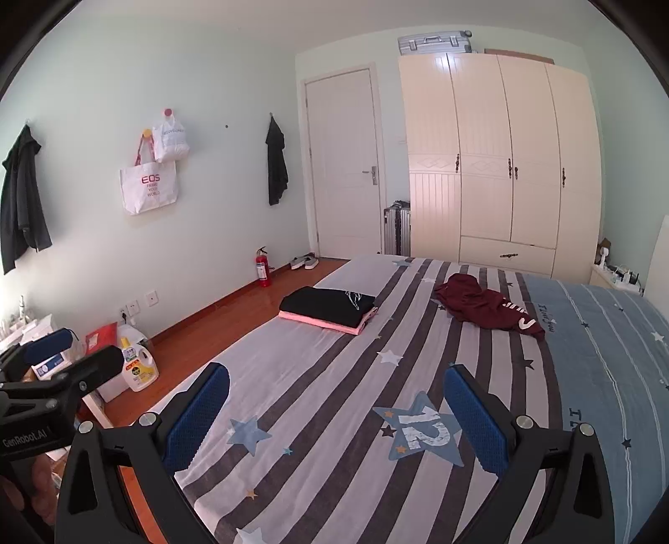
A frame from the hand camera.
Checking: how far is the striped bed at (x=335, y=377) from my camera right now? 599 mm
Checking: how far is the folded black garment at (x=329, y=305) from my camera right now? 844 mm
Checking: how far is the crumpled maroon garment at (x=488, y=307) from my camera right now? 758 mm
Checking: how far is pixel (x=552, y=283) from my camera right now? 957 mm
